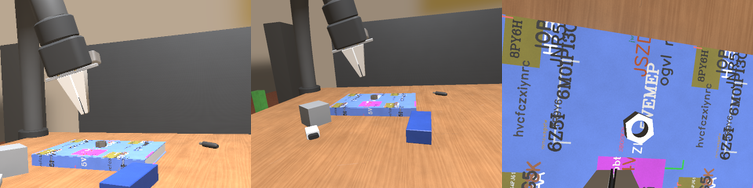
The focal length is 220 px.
Looking at this photo, what's the depth of the book at <604, 85>? I need it in inches. No need to be exact. Format: JSON
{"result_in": 6}

what is distance of the nut at <644, 132> to the camera
I need it in inches. No need to be exact. Format: JSON
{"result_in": 6}

Please tell me the depth of point <564, 58> as seen from the camera. I need it in inches. No need to be exact. Format: JSON
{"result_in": 6}

Which sits in front relative to the camera, point <705, 38> or point <534, 66>? Format: JSON
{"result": "point <534, 66>"}

What is the distance between the camera and point <678, 101>? I need it in inches. No need to be exact. Format: JSON
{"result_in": 7}

Distance of the book at <604, 85> relative to the nut at <644, 132>? I need it in inches. No need to be exact. Format: JSON
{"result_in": 2}

